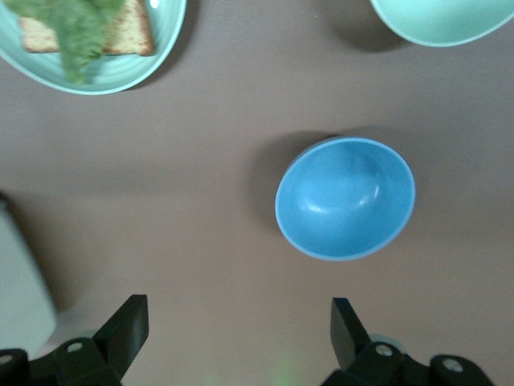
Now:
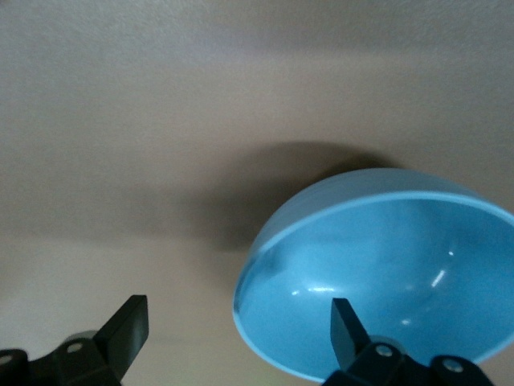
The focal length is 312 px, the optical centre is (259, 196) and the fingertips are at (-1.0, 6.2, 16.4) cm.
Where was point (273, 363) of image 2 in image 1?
[297, 246]
